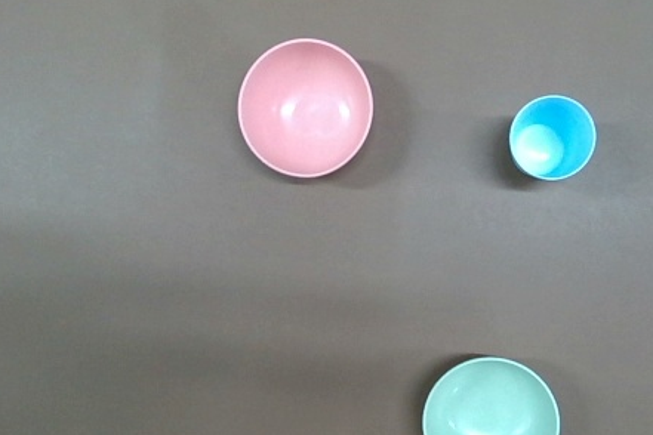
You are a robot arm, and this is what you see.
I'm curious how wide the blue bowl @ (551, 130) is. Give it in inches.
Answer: ~3.3 in
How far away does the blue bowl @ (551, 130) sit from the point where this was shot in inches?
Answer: ~23.4 in
